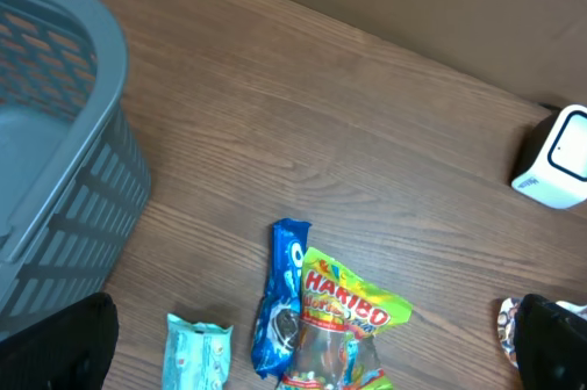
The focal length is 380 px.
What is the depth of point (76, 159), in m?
0.228
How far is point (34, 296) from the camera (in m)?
0.276
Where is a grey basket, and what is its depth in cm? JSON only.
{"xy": [44, 181], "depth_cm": 21.9}
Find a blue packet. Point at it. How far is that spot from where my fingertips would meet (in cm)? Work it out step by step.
Where the fingertips would meet: pixel (307, 316), depth ≈ 9.5 cm
Blue packet: pixel (277, 326), depth ≈ 44.1 cm
Ahead = object depth - fingertip depth = 44.1 - 9.5 = 34.6 cm
Right of the fingertips ≈ -3.9 cm
Down from the fingertips ≈ 13.5 cm
Straight-line distance = √(ahead² + right² + down²) = √(34.6² + (-3.9)² + 13.5²) = 37.3 cm
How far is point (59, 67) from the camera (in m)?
0.352
